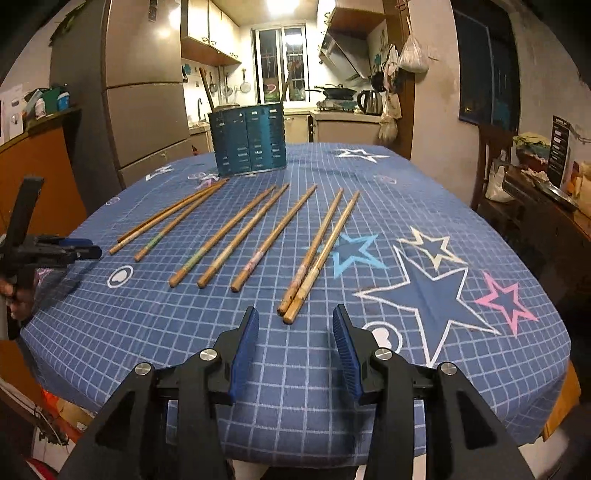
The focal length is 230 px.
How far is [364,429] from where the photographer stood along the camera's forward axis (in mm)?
85

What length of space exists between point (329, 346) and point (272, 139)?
398 mm

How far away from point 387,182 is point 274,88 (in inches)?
133.77

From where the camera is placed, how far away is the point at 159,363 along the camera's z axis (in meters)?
0.12

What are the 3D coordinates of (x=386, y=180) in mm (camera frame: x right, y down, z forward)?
(164, -127, 368)

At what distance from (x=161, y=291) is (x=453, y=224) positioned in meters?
0.33

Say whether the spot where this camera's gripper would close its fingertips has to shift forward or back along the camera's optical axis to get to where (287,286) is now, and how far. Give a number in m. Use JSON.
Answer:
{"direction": "forward", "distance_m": 0.045}

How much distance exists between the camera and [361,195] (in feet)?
1.02

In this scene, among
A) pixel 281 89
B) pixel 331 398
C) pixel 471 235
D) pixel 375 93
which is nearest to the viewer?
pixel 331 398

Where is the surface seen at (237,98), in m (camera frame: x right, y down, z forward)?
(-0.848, -2.264, 2.719)

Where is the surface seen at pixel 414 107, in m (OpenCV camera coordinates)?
(0.702, -0.848, 1.004)

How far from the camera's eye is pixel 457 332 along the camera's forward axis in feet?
0.40

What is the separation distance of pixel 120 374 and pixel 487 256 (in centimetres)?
35.1

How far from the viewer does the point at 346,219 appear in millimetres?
253

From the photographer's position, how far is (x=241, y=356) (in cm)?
8.0

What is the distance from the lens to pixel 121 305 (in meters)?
0.16

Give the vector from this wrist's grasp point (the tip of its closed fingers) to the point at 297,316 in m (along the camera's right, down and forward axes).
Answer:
(0.001, 0.008, 0.021)

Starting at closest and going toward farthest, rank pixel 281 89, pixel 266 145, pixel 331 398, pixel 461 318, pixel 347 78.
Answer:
pixel 331 398
pixel 461 318
pixel 266 145
pixel 347 78
pixel 281 89

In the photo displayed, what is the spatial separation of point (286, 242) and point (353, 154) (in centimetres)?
43.0

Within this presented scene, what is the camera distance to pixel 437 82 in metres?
0.88

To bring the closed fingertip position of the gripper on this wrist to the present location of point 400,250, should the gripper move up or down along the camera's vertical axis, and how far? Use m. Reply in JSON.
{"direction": "up", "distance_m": 0.038}

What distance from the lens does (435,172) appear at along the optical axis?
4.052ft

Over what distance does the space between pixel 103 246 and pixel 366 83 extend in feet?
7.70

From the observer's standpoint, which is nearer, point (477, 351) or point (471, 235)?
point (477, 351)

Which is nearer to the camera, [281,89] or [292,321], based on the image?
[292,321]

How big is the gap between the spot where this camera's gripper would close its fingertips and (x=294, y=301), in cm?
2.7

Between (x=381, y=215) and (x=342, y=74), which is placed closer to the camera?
(x=381, y=215)
